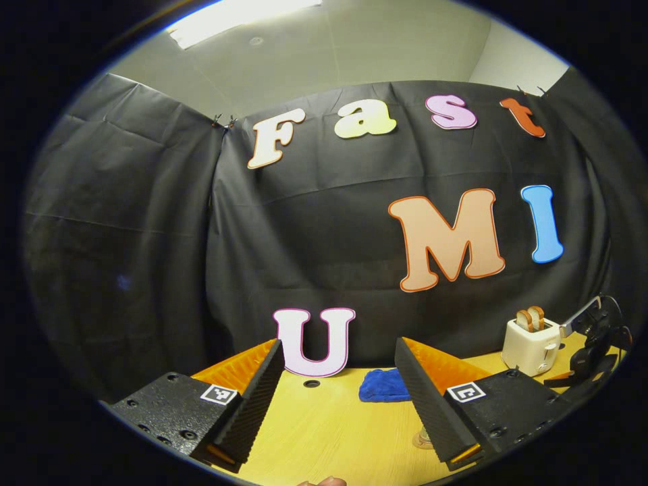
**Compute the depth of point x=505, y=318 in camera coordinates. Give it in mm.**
~465 millimeters

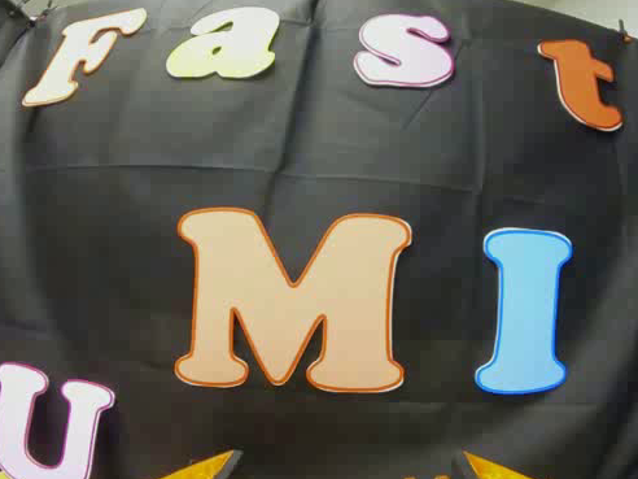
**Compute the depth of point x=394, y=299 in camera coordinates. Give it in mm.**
~643 millimeters

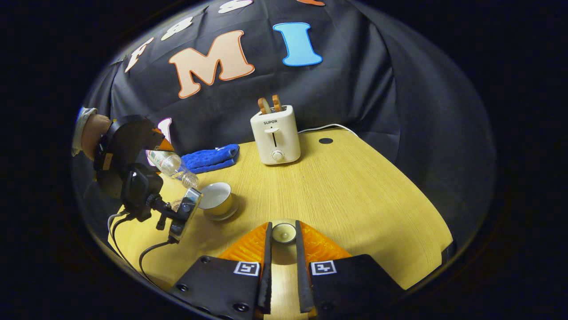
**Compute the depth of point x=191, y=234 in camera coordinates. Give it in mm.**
~227 millimeters

